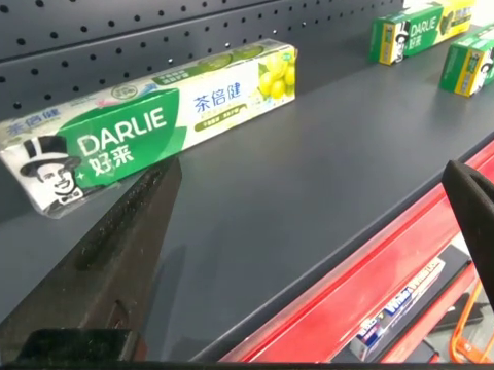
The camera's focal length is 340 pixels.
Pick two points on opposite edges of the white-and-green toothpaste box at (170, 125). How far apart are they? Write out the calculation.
Physical size ≈ 22.4 cm
Opposite edges: (11, 171), (293, 90)
Apparent size = √((293 - 11)² + (171 - 90)²) = 293 px
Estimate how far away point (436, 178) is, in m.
0.246
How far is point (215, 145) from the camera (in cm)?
27.3
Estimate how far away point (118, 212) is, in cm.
9.3
